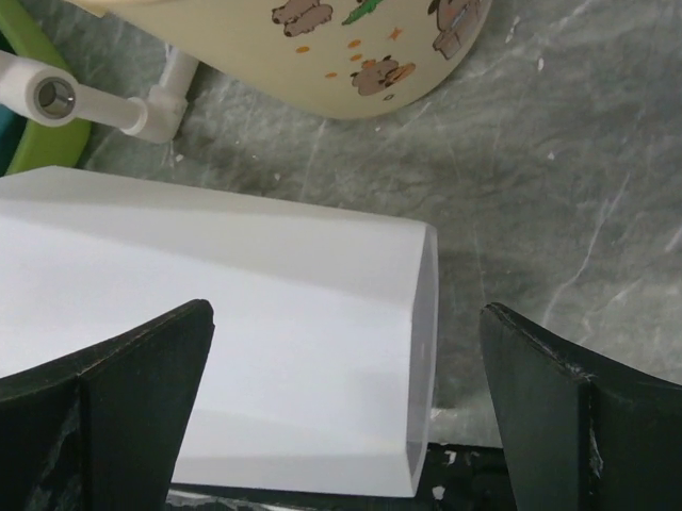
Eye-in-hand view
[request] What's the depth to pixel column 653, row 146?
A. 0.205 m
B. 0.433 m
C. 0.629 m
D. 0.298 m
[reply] D
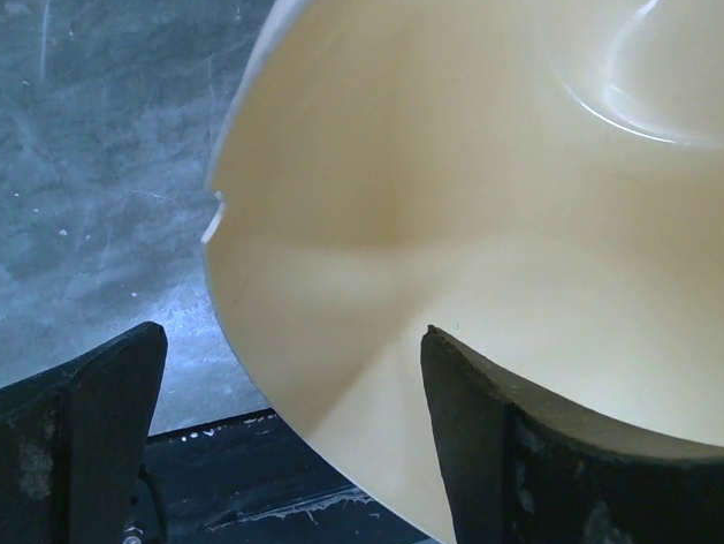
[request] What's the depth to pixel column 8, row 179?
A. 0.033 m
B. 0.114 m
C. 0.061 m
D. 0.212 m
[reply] D
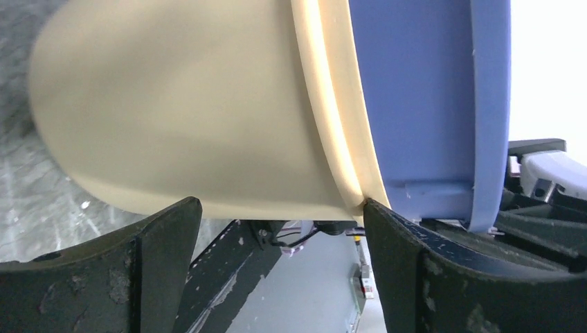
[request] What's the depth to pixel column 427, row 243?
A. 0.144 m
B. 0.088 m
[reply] B
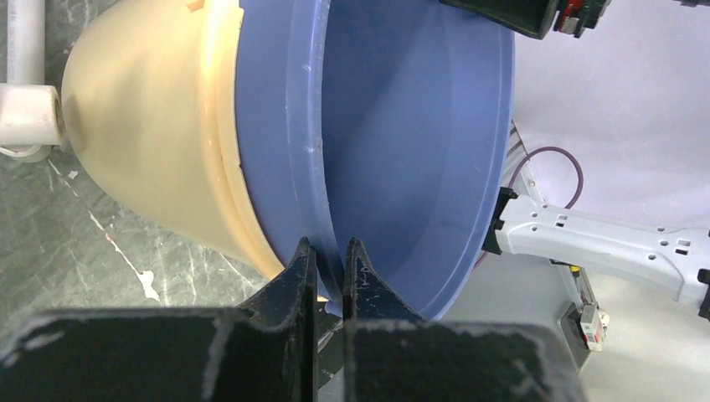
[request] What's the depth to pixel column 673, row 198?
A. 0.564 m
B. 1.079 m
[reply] A
